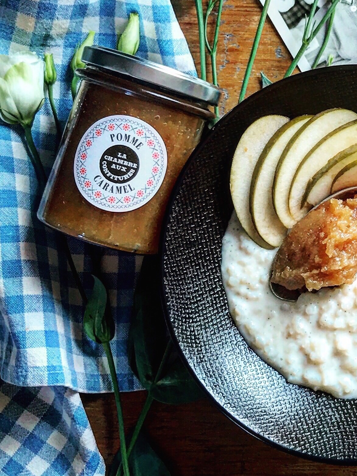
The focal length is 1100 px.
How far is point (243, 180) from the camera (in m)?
0.501
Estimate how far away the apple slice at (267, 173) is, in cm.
49.8
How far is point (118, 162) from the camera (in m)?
0.477
